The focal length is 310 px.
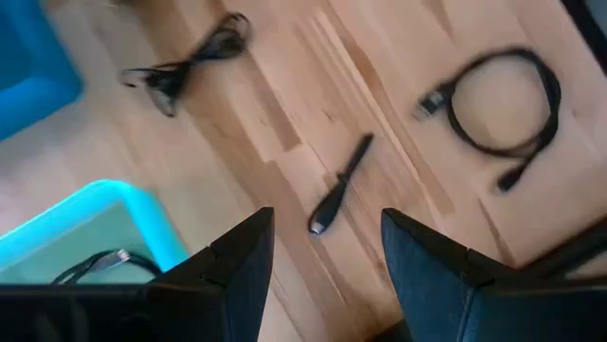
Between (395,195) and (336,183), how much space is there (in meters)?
0.063

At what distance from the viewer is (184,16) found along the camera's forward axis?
322mm

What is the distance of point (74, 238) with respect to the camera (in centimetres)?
30.7

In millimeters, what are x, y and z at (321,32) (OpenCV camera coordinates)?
(16, -149, 323)

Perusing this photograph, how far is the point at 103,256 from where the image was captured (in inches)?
11.52

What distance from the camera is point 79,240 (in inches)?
12.06

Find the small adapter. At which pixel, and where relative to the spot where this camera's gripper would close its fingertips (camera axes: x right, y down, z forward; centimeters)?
[339, 185], offset (2.4, -0.8, 20.0)

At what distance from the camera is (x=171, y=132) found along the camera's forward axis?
0.316 meters

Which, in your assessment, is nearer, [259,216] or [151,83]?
[259,216]

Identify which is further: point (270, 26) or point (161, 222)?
point (270, 26)

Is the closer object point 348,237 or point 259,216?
point 259,216

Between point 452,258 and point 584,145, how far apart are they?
367 millimetres

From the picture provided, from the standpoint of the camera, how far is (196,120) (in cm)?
31.7

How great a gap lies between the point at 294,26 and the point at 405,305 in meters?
0.308

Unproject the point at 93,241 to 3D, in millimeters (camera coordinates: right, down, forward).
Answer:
(-214, 68, 306)

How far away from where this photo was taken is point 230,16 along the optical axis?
0.318 m

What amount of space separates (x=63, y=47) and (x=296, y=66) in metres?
0.244

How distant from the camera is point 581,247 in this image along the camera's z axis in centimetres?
30.6
